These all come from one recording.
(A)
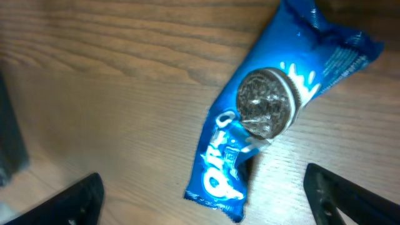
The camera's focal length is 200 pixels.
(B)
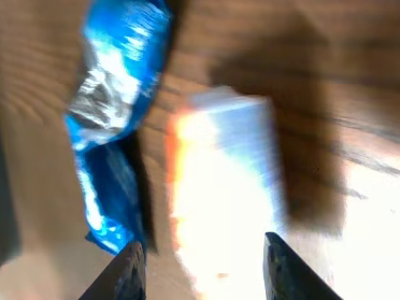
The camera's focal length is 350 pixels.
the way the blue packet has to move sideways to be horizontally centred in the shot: right.
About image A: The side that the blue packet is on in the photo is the right.
